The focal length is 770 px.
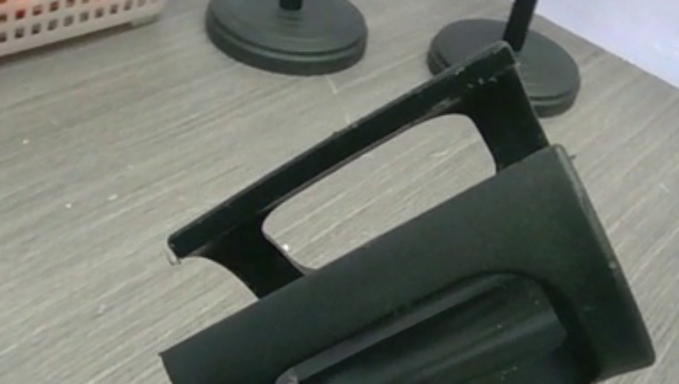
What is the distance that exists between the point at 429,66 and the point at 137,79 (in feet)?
0.653

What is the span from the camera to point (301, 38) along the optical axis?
0.523 meters

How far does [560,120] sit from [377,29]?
155 mm

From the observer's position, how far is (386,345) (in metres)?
0.085

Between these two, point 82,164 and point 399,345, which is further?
point 82,164

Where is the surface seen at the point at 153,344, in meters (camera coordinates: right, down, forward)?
(-0.079, 0.065, 0.329)

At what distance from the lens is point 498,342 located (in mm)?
80

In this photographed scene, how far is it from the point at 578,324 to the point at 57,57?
1.530ft

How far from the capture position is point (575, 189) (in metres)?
0.073

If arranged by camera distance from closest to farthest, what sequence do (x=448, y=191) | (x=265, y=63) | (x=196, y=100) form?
(x=448, y=191), (x=196, y=100), (x=265, y=63)

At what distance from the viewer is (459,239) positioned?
0.251ft

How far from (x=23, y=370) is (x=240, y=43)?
0.273 meters

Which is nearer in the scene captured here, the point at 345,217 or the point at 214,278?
the point at 214,278

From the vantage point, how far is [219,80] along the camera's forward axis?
1.639 feet

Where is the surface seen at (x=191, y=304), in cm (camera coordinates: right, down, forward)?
(-6.6, 5.1, 34.9)

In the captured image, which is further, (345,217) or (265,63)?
(265,63)

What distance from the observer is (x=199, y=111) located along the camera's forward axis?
46.9cm

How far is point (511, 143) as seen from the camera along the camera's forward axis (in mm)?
88

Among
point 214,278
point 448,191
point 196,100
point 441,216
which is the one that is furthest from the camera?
point 196,100

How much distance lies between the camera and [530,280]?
2.99 inches

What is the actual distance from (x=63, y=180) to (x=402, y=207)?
177 mm

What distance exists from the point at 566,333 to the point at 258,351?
1.26 inches

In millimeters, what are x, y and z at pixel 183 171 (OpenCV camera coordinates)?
(-82, -10, 423)
